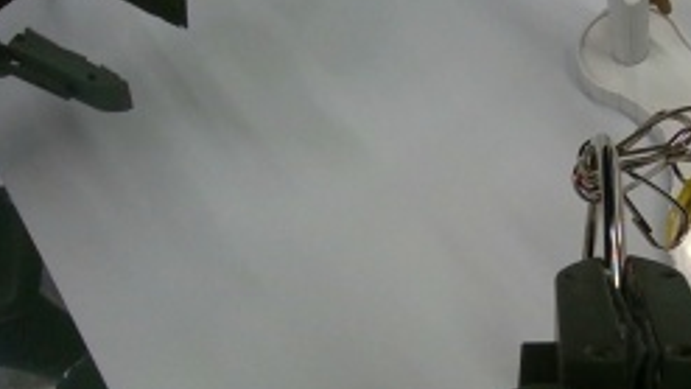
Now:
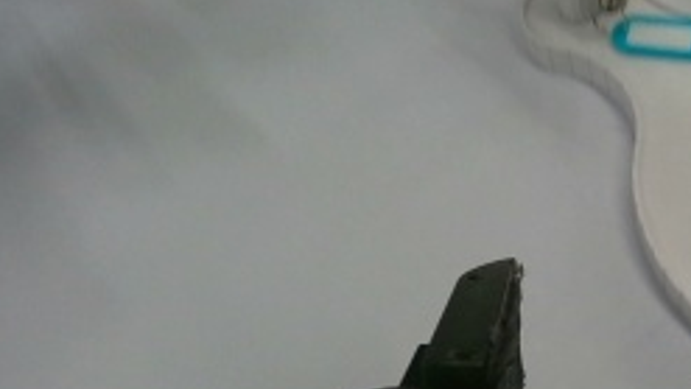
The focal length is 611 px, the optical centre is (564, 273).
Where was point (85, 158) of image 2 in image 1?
[204, 152]
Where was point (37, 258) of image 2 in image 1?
[180, 241]
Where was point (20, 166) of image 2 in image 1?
[149, 156]
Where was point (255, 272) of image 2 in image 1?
[364, 266]
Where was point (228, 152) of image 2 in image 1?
[328, 156]
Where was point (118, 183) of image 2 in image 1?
[237, 178]
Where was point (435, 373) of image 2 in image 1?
on the gripper
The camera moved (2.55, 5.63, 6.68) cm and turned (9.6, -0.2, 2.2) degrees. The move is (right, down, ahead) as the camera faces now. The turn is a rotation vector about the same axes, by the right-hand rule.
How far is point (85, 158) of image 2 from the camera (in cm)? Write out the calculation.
In image 1: (204, 152)
Lens distortion: small
With the camera's turn undone = (204, 152) rotated by (-9.6, 0.2, -2.2) degrees = (211, 270)
Shift in x = 211 - 85 = 126 px
Pixels from centre = 211 - 564 = -353 px
Depth = (focal length * move right - pixels from centre * move ahead) / shift = (611 * 2.55 - (-353) * 6.68) / 126 = (1558.05 - (-2358.04)) / 126 = 3916.09 / 126 = 31.1 cm
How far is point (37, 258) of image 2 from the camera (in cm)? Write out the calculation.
In image 1: (180, 241)
Lens distortion: small
With the camera's turn undone = (180, 241) rotated by (-9.6, 0.2, -2.2) degrees = (181, 359)
Shift in x = 181 - 37 = 144 px
Pixels from centre = 181 - 564 = -383 px
Depth = (focal length * move right - pixels from centre * move ahead) / shift = (611 * 2.55 - (-383) * 6.68) / 144 = (1558.05 - (-2558.44)) / 144 = 4116.49 / 144 = 28.6 cm
